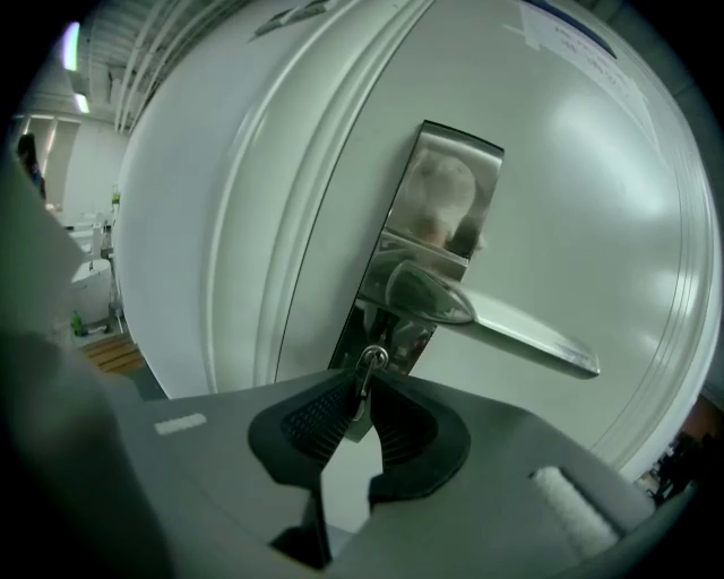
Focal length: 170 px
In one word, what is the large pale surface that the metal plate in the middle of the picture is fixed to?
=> Door
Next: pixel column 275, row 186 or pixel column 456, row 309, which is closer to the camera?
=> Pixel column 456, row 309.
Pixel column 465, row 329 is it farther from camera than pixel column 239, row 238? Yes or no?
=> No.
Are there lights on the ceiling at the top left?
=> Yes, there are lit ceiling lights.
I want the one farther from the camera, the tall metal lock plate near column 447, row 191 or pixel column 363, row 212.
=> Pixel column 363, row 212.
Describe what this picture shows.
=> A fisheye view of a gripper with black fingertips holding a key at the lock of a pale door with a shiny metal lever handle.
